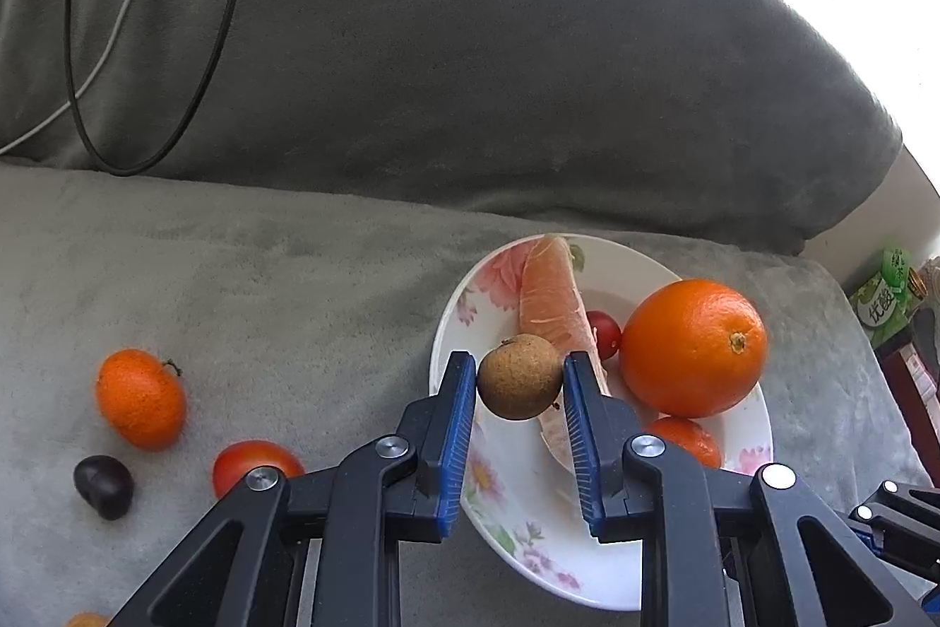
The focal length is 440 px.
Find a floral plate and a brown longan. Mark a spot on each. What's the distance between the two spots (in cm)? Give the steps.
Floral plate: pixel (528, 560), depth ≈ 11.4 cm
Brown longan: pixel (519, 377), depth ≈ 11.7 cm
Difference across the image ≈ 6.4 cm
Depth difference = 11.7 − 11.4 = 0.3 cm
Distance = √(difference across the image² + depth difference²) = √(6.4² + 0.3²) = 6.4 cm
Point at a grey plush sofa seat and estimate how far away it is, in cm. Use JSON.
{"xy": [260, 277], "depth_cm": 16.6}
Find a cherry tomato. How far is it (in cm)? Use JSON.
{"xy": [246, 453], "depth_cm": 10.6}
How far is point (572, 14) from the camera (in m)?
0.188
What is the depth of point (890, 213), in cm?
47.1
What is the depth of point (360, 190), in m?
0.244
